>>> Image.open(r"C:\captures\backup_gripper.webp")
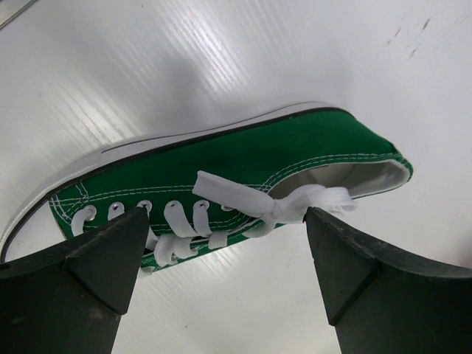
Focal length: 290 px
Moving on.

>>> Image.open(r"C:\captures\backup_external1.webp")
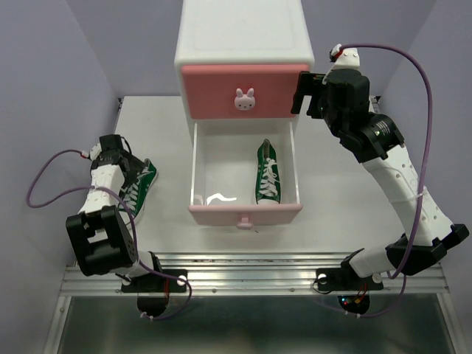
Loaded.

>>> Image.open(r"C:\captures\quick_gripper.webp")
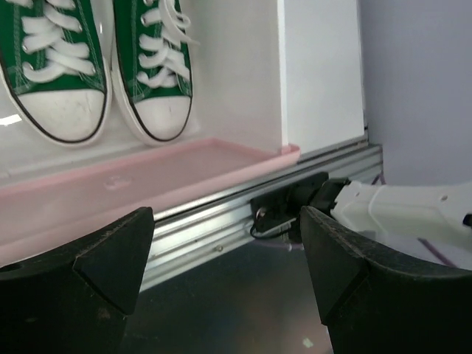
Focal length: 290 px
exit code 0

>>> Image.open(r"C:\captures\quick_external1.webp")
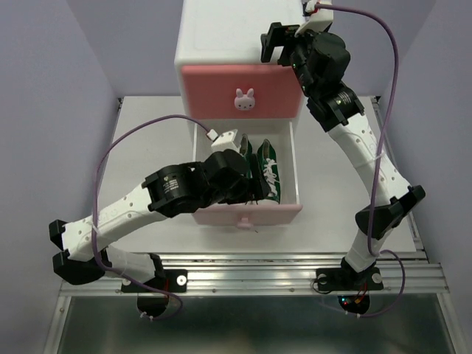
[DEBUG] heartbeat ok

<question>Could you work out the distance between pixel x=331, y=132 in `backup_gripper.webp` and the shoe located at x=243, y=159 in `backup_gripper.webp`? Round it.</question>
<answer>The distance is about 5 cm.</answer>
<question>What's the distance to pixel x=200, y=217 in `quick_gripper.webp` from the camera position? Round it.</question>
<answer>It's about 48 cm away.</answer>
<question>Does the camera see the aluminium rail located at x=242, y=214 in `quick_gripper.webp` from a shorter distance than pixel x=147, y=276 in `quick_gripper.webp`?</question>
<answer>Nope.</answer>
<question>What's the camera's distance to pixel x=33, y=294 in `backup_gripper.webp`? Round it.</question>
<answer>7 cm, roughly.</answer>
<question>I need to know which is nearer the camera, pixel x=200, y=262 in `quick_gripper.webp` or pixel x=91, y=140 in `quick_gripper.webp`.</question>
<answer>The closer one is pixel x=91, y=140 in `quick_gripper.webp`.</answer>
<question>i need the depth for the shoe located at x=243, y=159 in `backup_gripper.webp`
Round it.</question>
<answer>It's about 17 cm away.</answer>
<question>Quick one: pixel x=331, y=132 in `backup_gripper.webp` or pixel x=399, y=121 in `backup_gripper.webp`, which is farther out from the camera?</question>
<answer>Probably pixel x=399, y=121 in `backup_gripper.webp`.</answer>
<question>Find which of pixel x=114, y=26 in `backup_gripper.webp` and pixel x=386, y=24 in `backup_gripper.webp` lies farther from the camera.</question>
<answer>Farther: pixel x=386, y=24 in `backup_gripper.webp`</answer>
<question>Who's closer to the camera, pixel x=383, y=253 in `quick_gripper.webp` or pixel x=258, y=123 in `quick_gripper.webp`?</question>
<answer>Pixel x=383, y=253 in `quick_gripper.webp` is closest.</answer>
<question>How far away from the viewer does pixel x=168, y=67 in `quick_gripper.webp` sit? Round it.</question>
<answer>Approximately 30 cm.</answer>
